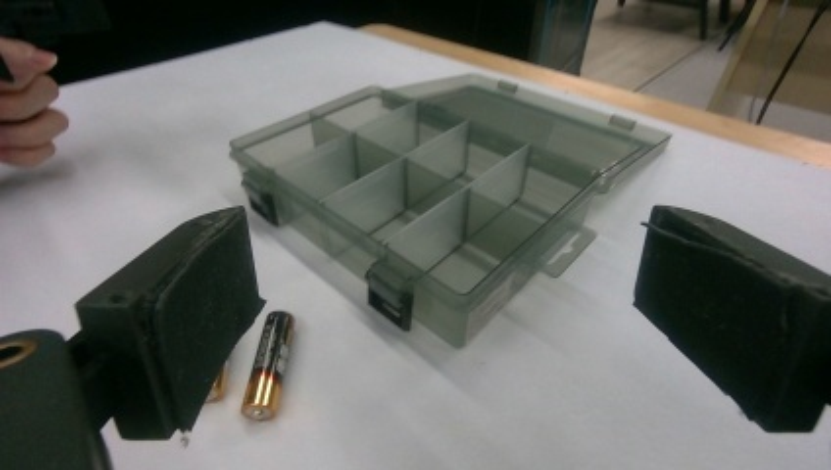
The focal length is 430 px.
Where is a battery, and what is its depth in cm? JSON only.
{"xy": [263, 390], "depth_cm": 17.7}
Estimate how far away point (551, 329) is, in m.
0.212
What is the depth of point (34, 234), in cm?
27.4
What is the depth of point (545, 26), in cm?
159.5
